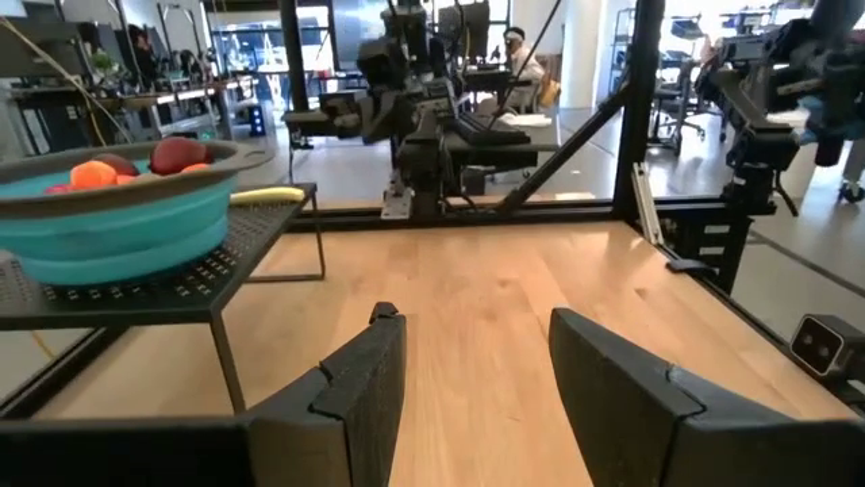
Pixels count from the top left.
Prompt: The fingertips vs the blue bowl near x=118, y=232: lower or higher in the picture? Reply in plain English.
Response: The fingertips are lower in the picture.

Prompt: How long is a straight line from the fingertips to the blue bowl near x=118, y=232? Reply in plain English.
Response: 28 cm, roughly.

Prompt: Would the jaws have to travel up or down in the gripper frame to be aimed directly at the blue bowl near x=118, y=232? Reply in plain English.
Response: Shift down.

